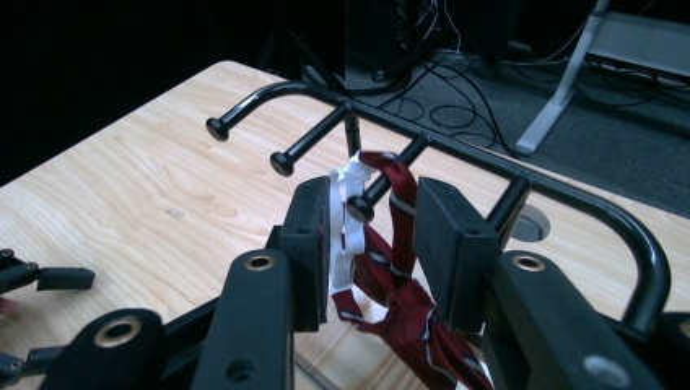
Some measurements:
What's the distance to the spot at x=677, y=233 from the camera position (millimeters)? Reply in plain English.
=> The distance from the camera to the spot at x=677, y=233 is 330 mm.
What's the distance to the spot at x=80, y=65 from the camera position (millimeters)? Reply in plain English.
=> The distance from the camera to the spot at x=80, y=65 is 926 mm.
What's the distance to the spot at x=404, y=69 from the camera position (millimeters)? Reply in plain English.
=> The distance from the camera to the spot at x=404, y=69 is 1717 mm.
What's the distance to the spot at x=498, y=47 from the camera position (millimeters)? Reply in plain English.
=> The distance from the camera to the spot at x=498, y=47 is 1613 mm.
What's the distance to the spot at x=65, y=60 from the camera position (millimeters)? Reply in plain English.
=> The distance from the camera to the spot at x=65, y=60 is 894 mm.
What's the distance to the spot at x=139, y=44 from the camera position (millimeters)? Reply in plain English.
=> The distance from the camera to the spot at x=139, y=44 is 1041 mm.
